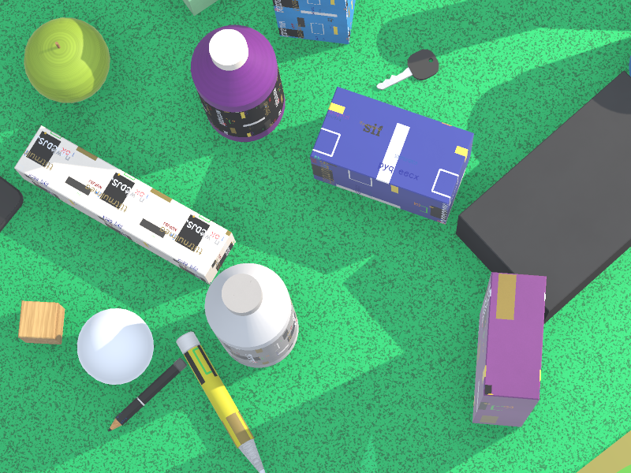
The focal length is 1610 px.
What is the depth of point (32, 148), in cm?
136.3
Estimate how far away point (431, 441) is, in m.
1.328
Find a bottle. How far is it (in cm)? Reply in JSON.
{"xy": [238, 83], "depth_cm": 128.2}
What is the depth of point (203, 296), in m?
1.365
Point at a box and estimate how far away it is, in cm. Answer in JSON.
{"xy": [561, 202], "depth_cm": 129.8}
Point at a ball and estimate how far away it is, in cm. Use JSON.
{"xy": [115, 346], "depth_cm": 129.7}
